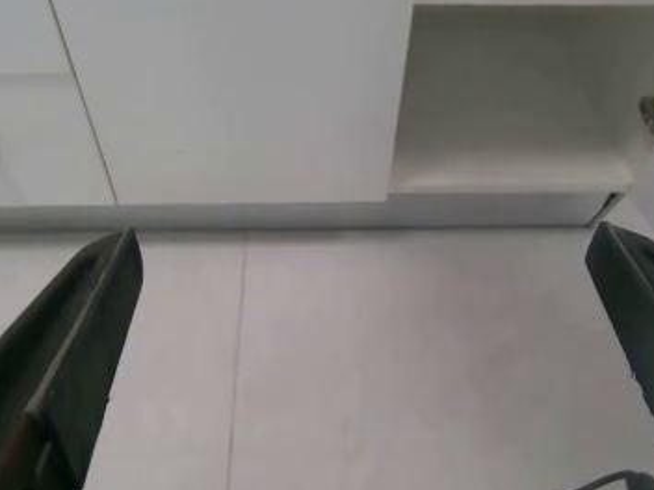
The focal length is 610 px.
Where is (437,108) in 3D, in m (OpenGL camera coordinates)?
(0.187, 0.230, -1.045)

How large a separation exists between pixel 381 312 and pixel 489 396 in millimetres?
196

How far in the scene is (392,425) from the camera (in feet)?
2.603

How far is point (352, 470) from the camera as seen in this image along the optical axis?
2.461ft

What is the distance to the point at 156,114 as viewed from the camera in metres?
0.782

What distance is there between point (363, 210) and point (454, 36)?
44.6cm

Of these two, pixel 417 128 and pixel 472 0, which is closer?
pixel 472 0

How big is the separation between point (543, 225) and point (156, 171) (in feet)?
2.109

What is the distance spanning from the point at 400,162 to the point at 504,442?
436 millimetres

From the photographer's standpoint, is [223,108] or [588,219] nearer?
[223,108]

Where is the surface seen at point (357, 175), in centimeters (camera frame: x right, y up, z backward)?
(4.4, 9.8, -87.8)

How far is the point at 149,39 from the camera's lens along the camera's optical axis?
2.323 ft

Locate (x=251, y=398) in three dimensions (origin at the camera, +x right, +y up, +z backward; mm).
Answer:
(-100, -206, -814)

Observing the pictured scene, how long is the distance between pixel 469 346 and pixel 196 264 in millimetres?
437

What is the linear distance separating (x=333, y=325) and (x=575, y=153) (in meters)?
0.474

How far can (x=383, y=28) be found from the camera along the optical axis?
71.6 centimetres

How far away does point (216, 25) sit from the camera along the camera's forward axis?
70.0cm

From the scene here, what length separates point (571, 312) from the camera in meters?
0.931

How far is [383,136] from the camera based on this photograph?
0.828m

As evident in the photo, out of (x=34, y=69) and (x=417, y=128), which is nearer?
(x=34, y=69)

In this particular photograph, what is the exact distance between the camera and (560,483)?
0.746 meters
